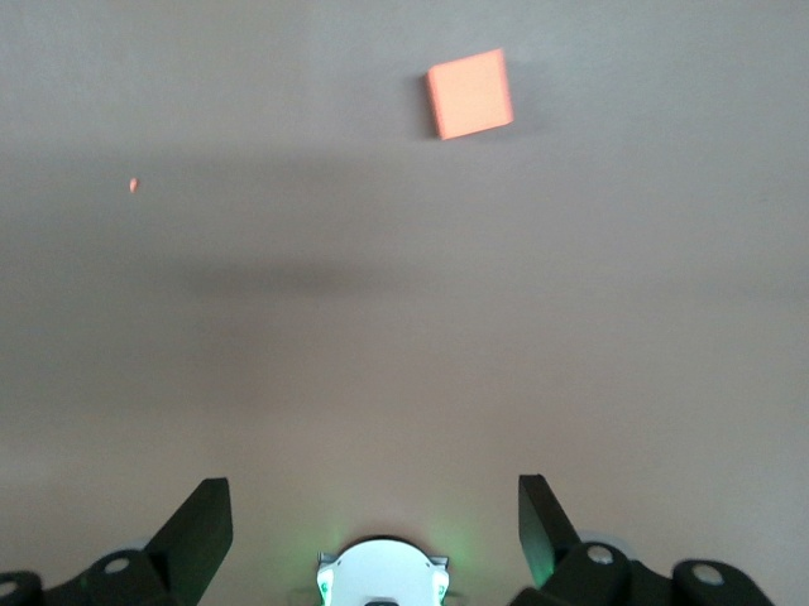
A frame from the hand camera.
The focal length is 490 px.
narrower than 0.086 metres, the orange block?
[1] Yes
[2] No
[1]
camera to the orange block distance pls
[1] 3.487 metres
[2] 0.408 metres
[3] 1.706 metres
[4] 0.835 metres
[2]
